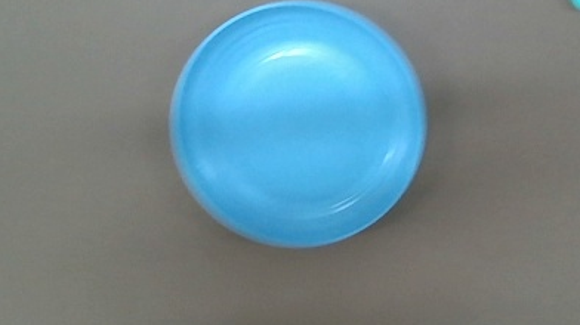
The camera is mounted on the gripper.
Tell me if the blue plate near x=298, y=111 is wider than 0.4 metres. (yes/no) no
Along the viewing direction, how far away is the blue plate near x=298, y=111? approximately 46.9 centimetres
